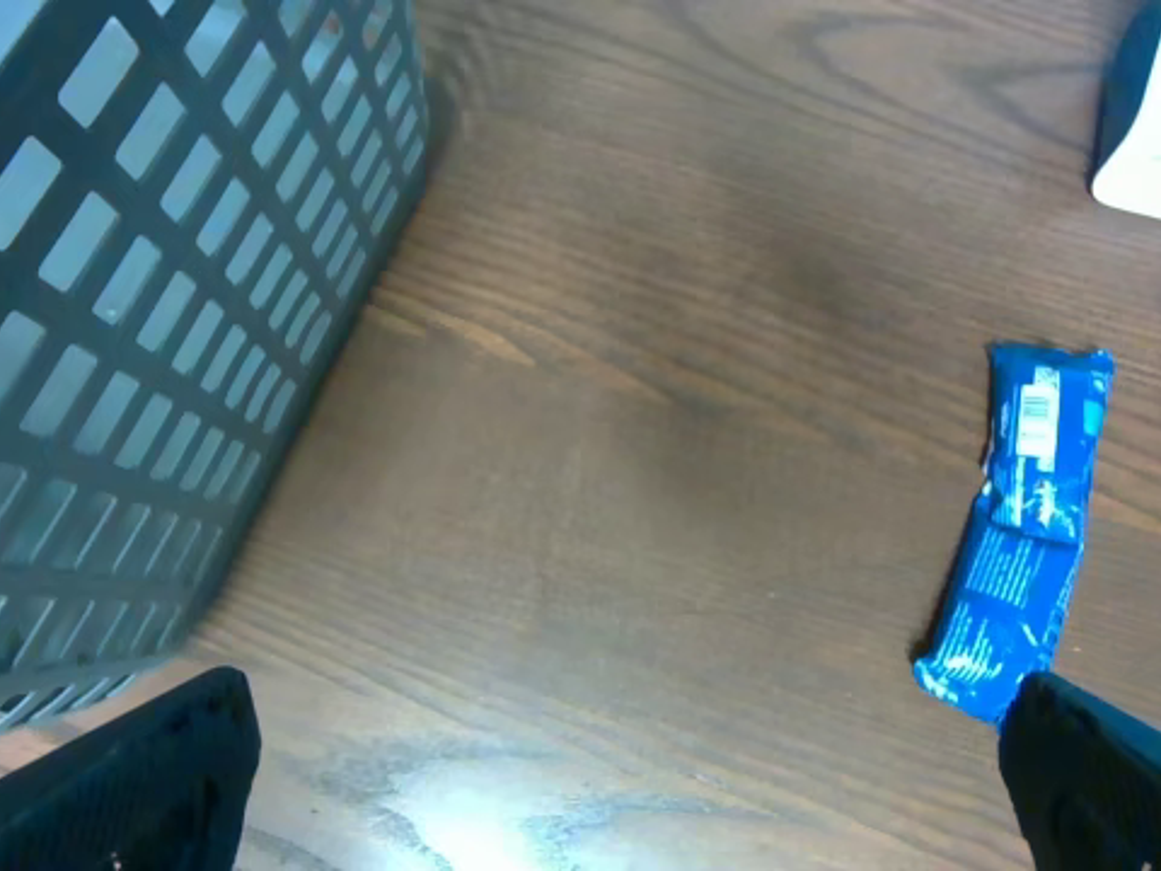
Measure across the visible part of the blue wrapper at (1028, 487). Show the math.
Physical span ≈ 18.8 cm
Edges: (973, 714), (1061, 352)
Apparent span = √((1061 − 973)² + (714 − 352)²) = 373 px
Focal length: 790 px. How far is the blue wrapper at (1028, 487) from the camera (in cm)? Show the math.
Distance = focal length × physical span / apparent span = 790 × 18.8 / 373 = 39.8 cm
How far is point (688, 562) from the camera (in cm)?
39.5
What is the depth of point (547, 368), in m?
0.42
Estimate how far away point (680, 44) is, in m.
0.48
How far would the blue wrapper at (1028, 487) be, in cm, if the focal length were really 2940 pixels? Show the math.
Distance = focal length × physical span / apparent span = 2940 × 18.8 / 373 = 148.2 cm
